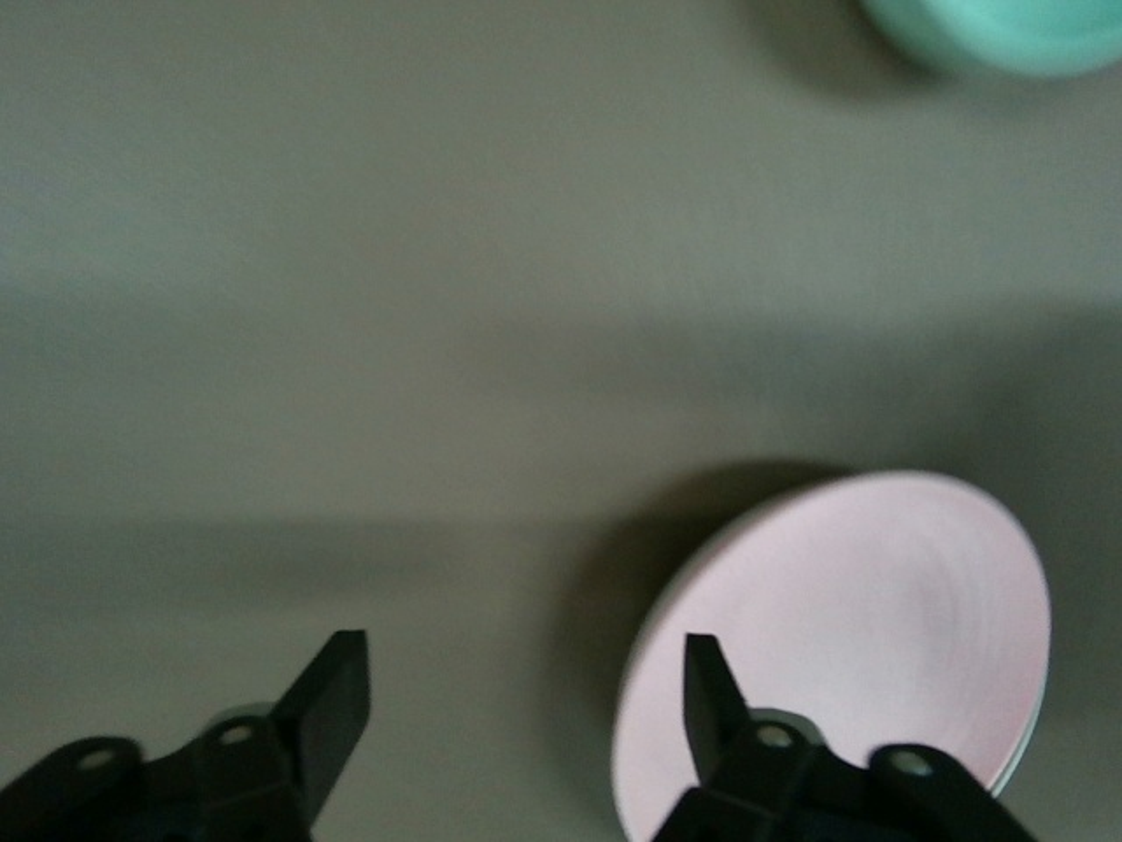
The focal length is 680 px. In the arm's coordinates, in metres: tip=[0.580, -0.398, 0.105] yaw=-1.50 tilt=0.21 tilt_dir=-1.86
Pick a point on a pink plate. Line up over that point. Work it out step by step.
Pink plate: pixel (873, 604)
Spot straight below the gripper: (487, 547)
Gap right in the picture ≈ 0.153 m
Gap up in the picture ≈ -0.030 m
Picture right, in the arm's axes = (cos(yaw), sin(yaw)) = (cos(-1.50), sin(-1.50)) = (0.071, -0.997)
Picture up, in the arm's axes = (-sin(yaw), cos(yaw)) = (0.997, 0.071)
Move = gap right · picture right + gap up · picture up = 0.153 · (0.071, -0.997) + (-0.030) · (0.997, 0.071) = (-0.019, -0.155) m
Target = tip + move = (0.580, -0.398) + (-0.019, -0.155) = (0.561, -0.553) m
Length of the move = √((-0.019)² + (-0.155)²) = 0.156 m
Lined up to begin with (within 0.02 m)? 0.156 ≥ 0.02, so no
